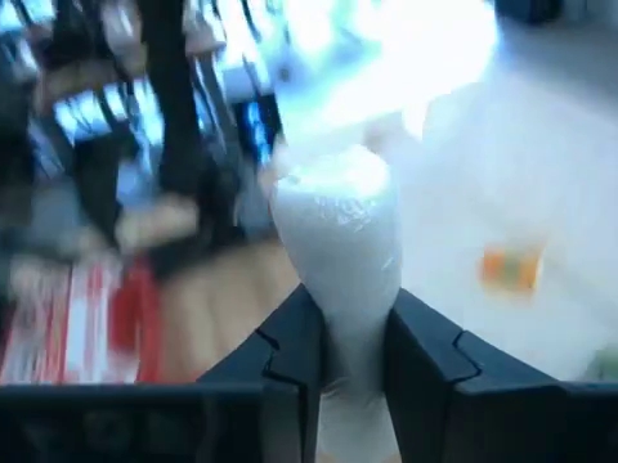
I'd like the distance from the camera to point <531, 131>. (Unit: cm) 47.3
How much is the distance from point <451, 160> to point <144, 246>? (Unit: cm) 46.8
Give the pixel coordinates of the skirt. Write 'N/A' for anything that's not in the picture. N/A
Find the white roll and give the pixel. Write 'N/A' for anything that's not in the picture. <336, 245>
